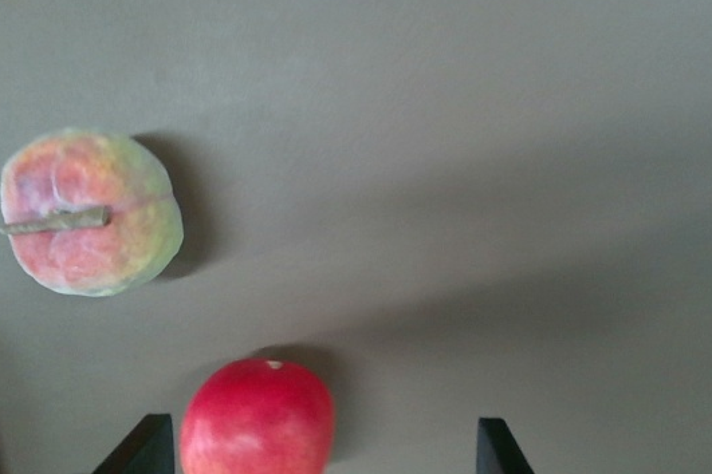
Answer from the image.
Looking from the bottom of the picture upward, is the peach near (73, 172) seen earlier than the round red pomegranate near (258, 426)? no
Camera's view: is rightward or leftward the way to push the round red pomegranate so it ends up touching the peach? leftward
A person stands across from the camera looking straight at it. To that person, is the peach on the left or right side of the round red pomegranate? right
